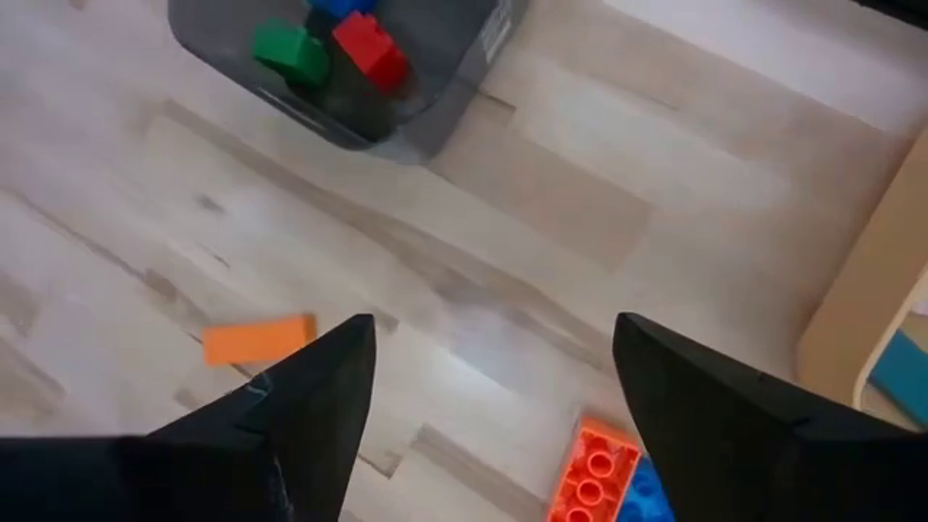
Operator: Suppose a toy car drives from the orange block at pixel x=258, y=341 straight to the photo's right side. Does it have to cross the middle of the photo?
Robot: yes
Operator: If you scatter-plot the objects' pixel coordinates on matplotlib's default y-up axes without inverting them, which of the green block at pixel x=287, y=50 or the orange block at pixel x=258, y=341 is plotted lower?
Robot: the green block
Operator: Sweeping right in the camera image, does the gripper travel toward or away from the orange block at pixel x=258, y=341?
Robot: away from
